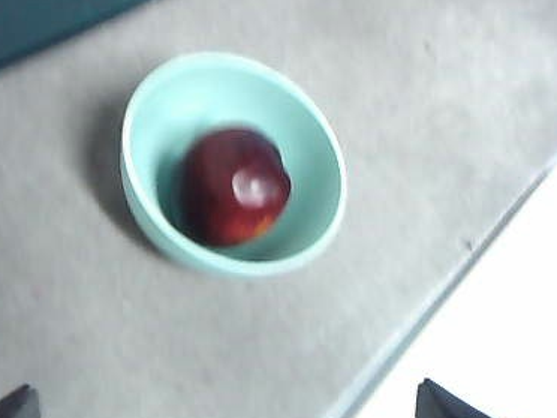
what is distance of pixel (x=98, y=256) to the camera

About 34.1 centimeters

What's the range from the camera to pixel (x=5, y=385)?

About 29.6 centimeters

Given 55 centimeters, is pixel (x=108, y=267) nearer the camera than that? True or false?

True

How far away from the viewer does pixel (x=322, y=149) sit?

About 37.4 centimeters

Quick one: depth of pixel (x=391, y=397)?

About 38.4 centimeters

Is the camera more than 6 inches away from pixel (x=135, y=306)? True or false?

True

